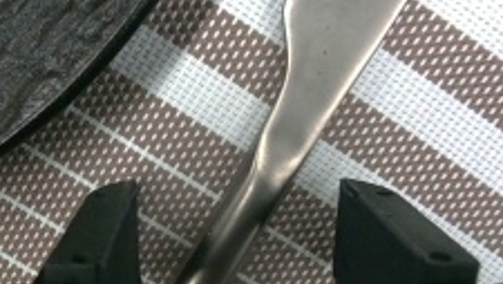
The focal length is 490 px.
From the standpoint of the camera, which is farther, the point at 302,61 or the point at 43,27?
the point at 302,61

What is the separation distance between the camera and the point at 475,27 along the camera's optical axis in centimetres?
11.2

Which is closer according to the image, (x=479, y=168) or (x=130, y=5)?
(x=130, y=5)

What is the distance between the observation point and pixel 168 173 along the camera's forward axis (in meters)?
0.109

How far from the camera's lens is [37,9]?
0.087 m

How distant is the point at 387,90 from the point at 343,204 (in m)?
0.032

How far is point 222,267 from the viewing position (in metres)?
0.110

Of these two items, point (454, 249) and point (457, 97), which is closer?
point (454, 249)

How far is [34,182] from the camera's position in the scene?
0.106 meters

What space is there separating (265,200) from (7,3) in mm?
66

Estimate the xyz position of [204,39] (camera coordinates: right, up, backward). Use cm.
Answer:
(-1.0, 2.2, -10.7)

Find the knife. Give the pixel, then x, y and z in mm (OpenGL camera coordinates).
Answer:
(284,126), at (7, 3, -110)

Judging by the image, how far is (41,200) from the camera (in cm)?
10.7

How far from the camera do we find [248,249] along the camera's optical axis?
0.367 ft

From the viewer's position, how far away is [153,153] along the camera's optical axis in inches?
4.27

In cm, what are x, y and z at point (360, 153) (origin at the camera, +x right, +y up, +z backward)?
(2.4, -0.3, -11.3)

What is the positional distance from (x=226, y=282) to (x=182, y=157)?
3.1 centimetres

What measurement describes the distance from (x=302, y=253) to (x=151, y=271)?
37 mm
